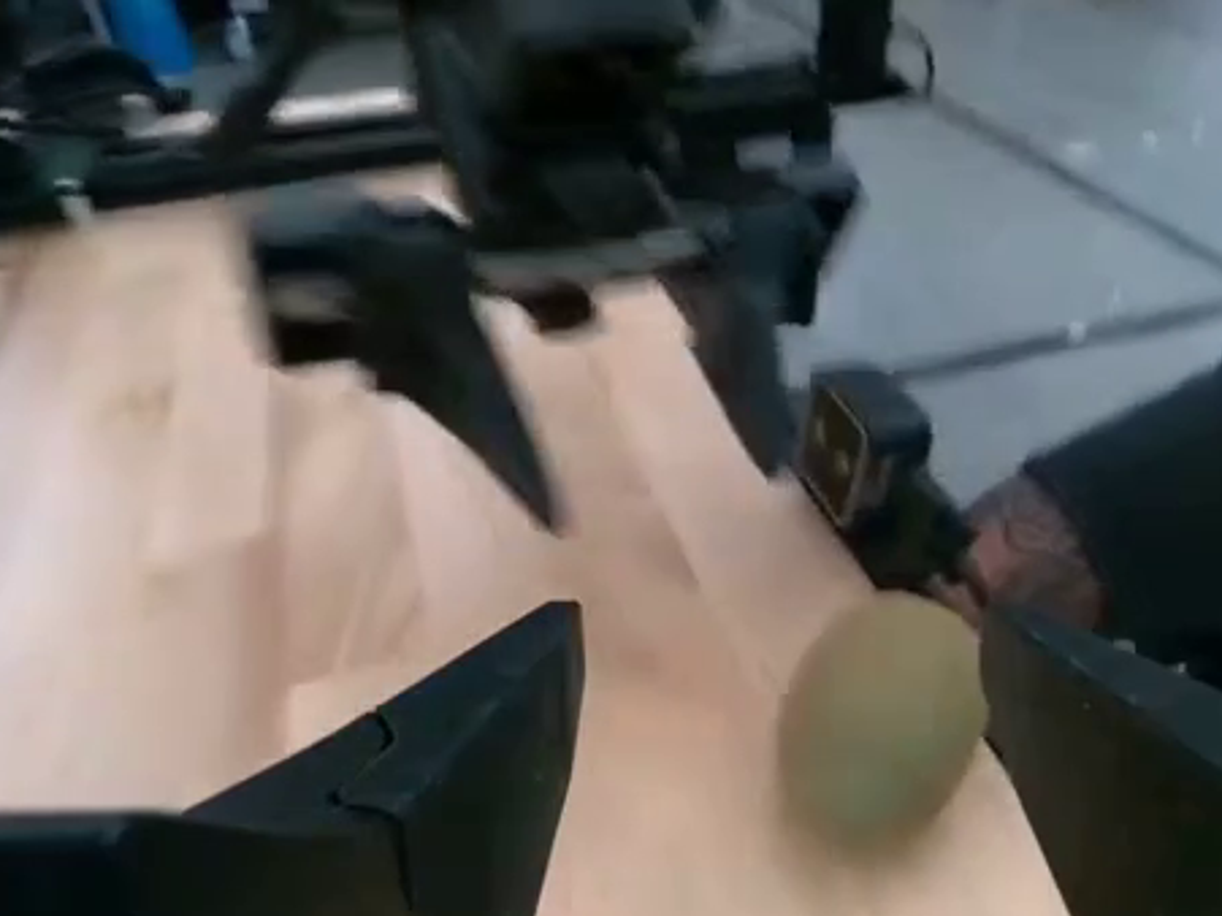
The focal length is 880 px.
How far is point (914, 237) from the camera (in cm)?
229.1
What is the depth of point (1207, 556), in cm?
65.9
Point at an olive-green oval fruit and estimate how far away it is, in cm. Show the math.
Location: (884, 714)
Edges: (831, 839), (932, 602)
Size in the image = √((932 − 831)² + (839 − 602)²) = 258 px
Real size ≈ 7.0 cm
Distance = focal length × real size / size in the image = 880 × 7.0 / 258 = 23.9 cm
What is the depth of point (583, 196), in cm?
24.9
